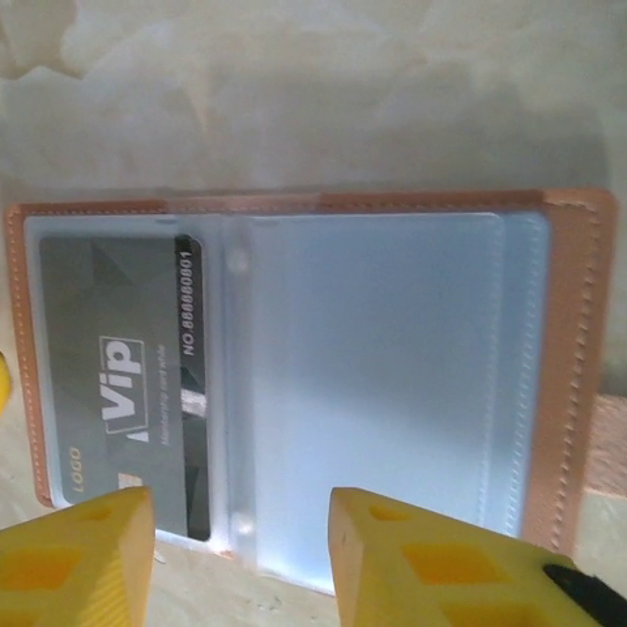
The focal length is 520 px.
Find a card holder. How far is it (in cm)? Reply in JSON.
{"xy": [402, 340], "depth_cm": 11.5}
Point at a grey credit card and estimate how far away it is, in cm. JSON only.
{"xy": [124, 297], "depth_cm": 14.1}
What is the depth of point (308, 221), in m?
0.12
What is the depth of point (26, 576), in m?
0.07
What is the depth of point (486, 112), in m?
0.10
